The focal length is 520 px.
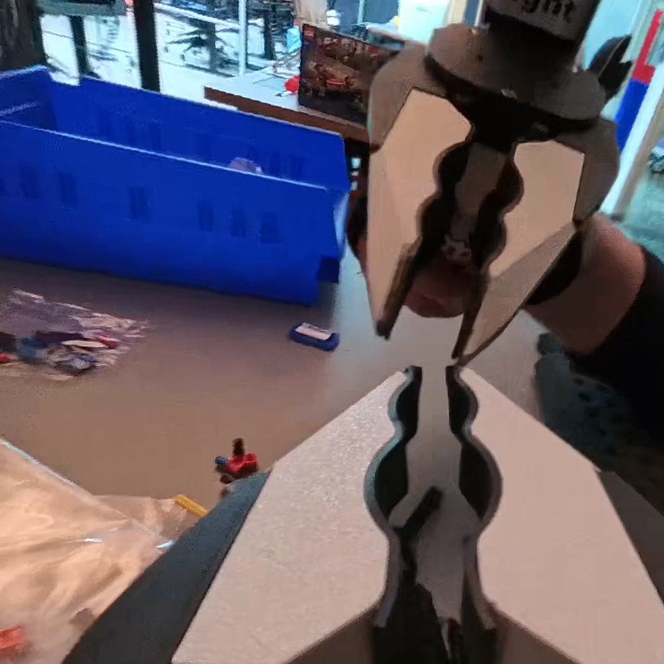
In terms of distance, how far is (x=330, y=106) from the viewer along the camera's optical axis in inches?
64.95

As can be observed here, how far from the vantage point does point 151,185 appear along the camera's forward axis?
1.409ft

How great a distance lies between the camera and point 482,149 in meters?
0.215

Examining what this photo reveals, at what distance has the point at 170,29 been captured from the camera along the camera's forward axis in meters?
5.751

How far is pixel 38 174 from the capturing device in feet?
1.427

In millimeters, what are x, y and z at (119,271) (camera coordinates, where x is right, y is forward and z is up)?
(-161, 475, 42)

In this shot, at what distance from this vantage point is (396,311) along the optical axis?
149mm

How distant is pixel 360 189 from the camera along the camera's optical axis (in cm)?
188.5

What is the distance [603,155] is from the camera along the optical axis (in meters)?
0.189

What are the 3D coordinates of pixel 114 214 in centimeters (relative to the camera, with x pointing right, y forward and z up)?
(-15.1, 44.6, 8.0)

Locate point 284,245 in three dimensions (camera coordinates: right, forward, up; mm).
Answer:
(-30, 444, 64)

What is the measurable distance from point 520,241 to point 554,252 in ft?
0.045

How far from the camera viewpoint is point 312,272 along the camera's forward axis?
0.455 m

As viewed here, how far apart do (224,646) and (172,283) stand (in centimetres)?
43.3
